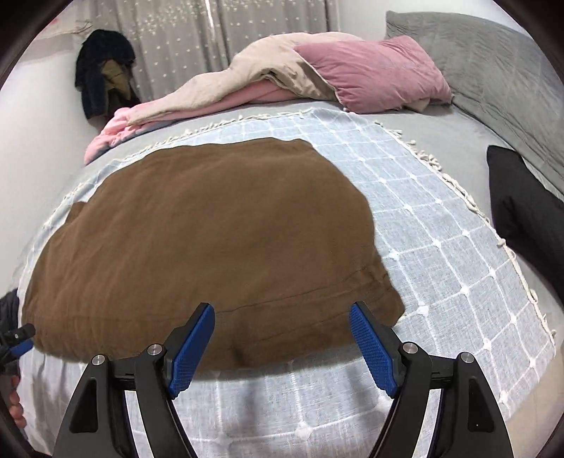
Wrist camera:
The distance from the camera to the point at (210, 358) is 151 mm.
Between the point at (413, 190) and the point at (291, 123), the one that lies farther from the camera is the point at (291, 123).
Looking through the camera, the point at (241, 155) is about 316 mm away.
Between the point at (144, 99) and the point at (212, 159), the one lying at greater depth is the point at (144, 99).
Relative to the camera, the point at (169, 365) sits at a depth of 63 mm.
